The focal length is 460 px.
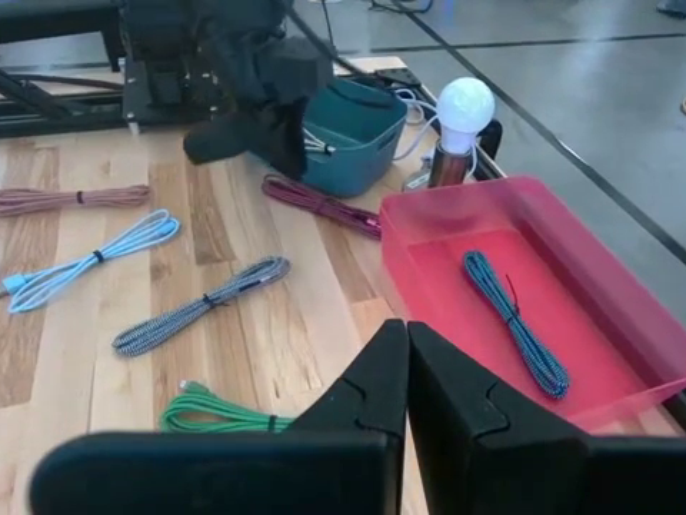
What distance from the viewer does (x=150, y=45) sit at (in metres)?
0.591

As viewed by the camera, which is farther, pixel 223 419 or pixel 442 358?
pixel 223 419

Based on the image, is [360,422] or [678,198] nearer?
[360,422]

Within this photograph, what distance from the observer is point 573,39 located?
363.1 centimetres

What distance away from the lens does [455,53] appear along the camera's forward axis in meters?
3.280

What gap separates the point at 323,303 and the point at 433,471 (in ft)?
1.193

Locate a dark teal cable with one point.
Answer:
[513,322]

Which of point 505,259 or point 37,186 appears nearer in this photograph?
point 505,259

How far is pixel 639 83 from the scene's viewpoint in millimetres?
3083

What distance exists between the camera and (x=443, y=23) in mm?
3708

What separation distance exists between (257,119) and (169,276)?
172mm

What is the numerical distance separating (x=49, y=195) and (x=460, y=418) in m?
0.568

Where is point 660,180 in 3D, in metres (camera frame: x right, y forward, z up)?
(1.599, 2.262, 0.384)

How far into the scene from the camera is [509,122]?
2606 mm

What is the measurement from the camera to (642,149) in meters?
2.471

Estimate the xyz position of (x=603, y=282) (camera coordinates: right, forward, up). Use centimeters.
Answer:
(24.1, 41.8, -2.3)

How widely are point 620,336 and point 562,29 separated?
13.794 feet

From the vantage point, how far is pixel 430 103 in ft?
2.327

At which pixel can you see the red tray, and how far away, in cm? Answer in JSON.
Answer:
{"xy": [619, 322], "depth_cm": 40.3}
